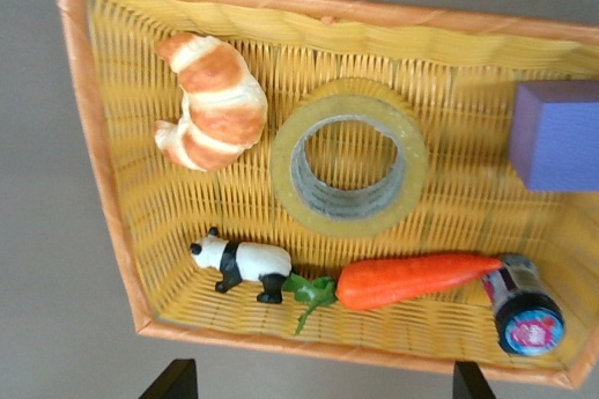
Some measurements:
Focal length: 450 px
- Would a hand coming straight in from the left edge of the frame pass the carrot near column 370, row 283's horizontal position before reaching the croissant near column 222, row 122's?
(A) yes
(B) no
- B
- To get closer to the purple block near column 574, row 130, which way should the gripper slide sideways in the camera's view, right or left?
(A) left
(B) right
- B
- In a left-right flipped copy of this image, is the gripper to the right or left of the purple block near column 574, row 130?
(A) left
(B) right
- B
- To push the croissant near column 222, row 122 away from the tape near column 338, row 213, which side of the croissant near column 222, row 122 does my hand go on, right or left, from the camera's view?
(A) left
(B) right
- B
